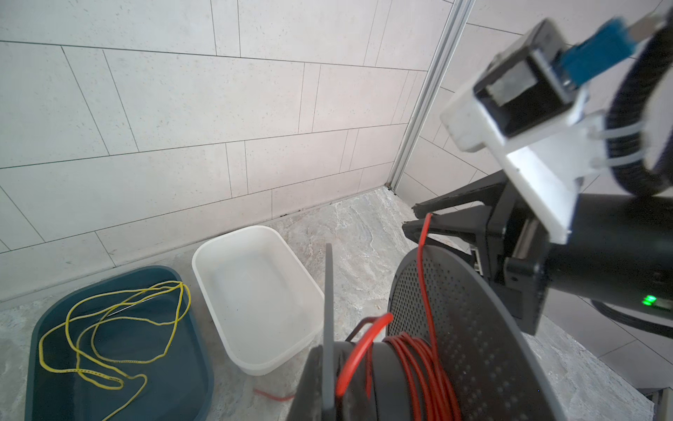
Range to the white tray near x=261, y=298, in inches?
17 in
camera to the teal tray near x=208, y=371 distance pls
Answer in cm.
29 cm
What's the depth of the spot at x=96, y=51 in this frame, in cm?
29 cm
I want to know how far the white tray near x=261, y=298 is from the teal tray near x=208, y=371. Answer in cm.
16 cm
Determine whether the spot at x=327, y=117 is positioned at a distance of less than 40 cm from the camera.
no
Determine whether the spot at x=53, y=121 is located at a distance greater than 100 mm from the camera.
yes
